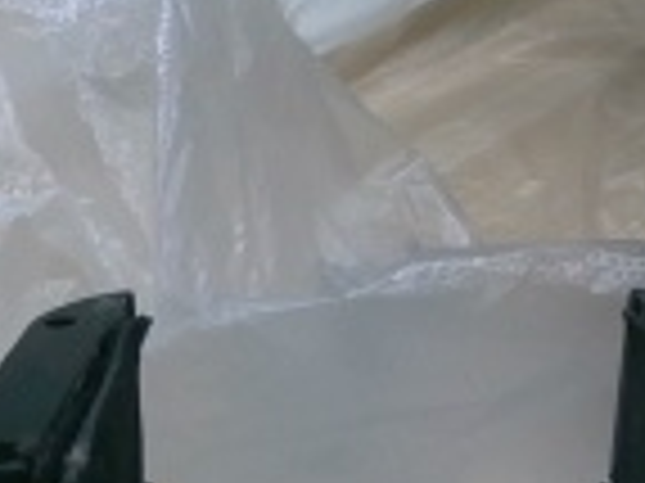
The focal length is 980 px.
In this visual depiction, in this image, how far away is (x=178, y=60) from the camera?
5.64 inches

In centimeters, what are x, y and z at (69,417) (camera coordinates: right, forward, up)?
(-2.1, 7.9, -1.4)

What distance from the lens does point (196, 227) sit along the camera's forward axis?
0.462 feet

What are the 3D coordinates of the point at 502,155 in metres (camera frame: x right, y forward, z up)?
(0.053, 0.292, 0.025)

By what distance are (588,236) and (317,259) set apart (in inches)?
5.19

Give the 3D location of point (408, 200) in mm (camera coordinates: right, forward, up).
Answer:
(16, 186, 7)

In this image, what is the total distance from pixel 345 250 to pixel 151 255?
36 mm

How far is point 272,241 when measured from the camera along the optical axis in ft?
0.509

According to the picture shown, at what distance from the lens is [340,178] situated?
0.173 metres

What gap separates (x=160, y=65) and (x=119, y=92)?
11mm

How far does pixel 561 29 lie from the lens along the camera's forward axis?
335 millimetres

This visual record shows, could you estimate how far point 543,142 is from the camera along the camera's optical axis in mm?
297

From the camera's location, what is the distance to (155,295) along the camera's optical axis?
0.134 m

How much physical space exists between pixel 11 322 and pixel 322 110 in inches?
2.61

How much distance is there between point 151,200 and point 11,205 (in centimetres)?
2.1

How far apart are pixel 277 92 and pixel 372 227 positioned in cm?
3.1

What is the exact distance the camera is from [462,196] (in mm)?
279

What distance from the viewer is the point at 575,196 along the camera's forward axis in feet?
0.923
